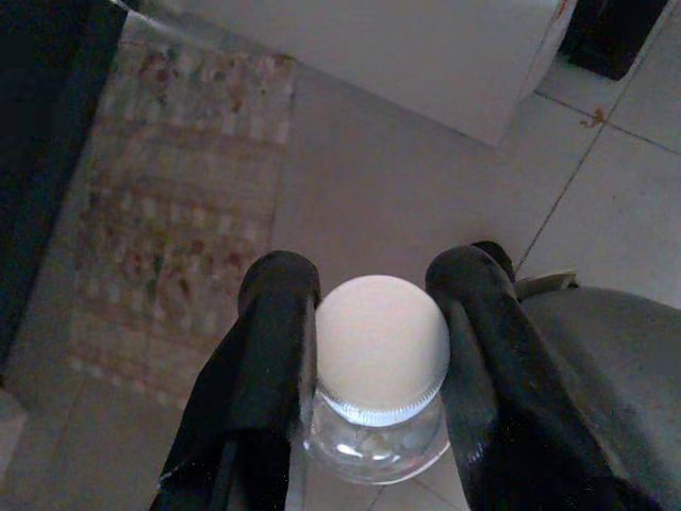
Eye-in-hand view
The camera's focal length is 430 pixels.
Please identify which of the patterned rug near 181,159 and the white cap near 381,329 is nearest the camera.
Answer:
the white cap
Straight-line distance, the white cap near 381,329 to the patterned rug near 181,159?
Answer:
723 millimeters
